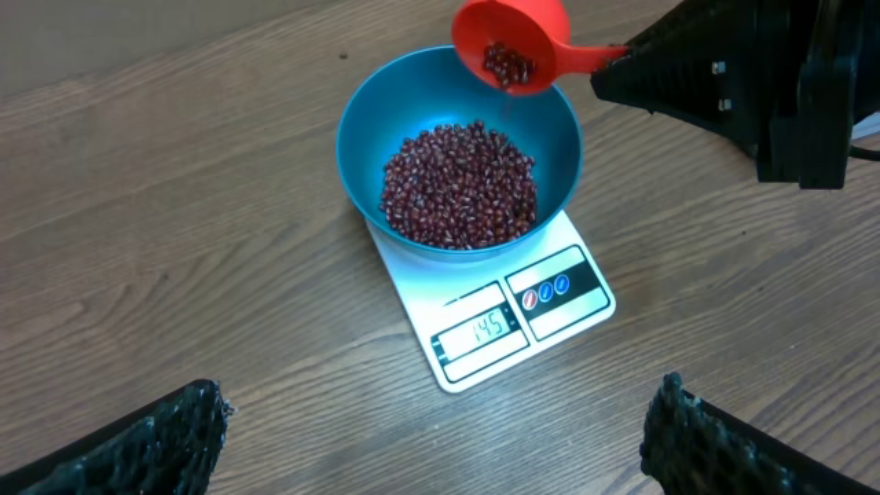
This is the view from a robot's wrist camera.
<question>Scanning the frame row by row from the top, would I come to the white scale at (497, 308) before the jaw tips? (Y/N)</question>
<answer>Y.</answer>
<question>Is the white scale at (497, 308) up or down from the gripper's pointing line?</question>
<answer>down</answer>
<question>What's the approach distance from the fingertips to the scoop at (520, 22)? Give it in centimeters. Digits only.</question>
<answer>18.0</answer>
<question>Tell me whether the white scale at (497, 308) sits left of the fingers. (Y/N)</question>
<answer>N.</answer>
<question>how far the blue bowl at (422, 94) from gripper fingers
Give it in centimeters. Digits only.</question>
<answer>30.7</answer>
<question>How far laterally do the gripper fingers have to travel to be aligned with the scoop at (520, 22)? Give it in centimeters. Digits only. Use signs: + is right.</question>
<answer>3.9</answer>
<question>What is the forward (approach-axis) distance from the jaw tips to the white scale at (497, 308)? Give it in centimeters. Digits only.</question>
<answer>21.8</answer>
